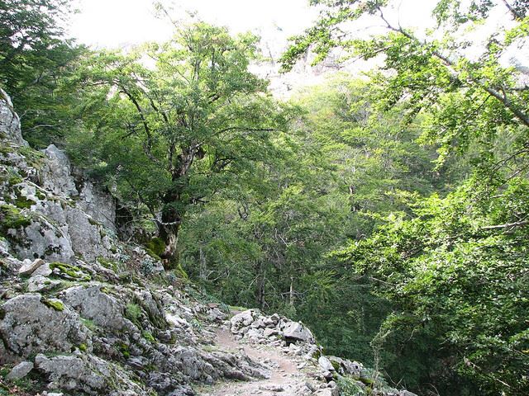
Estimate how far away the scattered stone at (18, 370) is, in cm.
283.8
